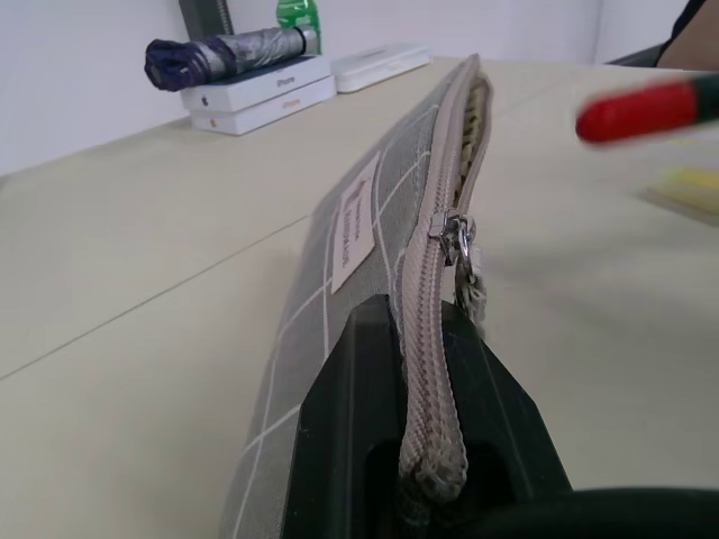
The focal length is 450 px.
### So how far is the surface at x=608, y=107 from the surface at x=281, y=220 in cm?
22.0

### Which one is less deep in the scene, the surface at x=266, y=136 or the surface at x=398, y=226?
surface at x=398, y=226

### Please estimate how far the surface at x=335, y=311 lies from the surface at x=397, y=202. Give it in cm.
3.6

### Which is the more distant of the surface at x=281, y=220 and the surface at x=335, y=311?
surface at x=281, y=220

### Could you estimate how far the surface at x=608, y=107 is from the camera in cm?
14.2

